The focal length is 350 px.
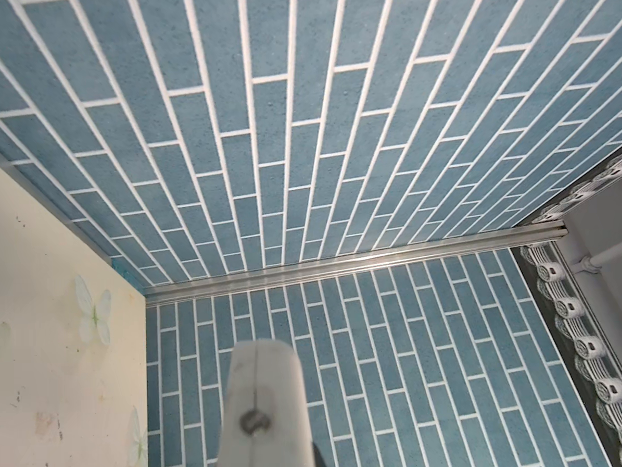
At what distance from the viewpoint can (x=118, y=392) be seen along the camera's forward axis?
0.489 m

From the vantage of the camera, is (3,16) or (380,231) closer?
(3,16)

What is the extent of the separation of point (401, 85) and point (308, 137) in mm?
113

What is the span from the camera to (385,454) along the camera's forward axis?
66.1cm

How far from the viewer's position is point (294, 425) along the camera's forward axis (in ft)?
0.215

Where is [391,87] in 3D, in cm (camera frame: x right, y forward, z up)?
(8.3, 39.9, 14.5)

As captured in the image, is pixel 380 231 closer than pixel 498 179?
No

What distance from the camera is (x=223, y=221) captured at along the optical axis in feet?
1.838

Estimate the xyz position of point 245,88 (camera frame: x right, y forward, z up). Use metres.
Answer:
(-0.068, 0.353, 0.135)

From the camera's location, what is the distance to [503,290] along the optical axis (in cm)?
82.4

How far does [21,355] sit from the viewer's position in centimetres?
29.8

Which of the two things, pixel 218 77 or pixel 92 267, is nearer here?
pixel 218 77

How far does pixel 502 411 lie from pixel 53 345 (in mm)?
776

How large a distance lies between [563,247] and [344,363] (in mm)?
575

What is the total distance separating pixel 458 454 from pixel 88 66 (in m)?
0.799

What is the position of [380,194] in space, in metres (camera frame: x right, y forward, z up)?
(0.109, 0.596, 0.056)

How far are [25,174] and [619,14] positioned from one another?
0.639 meters

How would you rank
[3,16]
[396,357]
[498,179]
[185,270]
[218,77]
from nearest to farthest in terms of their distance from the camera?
[3,16] → [218,77] → [498,179] → [185,270] → [396,357]

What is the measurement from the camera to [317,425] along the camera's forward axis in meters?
0.669

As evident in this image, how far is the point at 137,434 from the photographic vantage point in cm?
53.6

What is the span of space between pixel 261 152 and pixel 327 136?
8.3 cm

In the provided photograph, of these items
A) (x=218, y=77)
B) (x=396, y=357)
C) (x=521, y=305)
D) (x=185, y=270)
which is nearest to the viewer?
(x=218, y=77)

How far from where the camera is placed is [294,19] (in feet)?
1.006
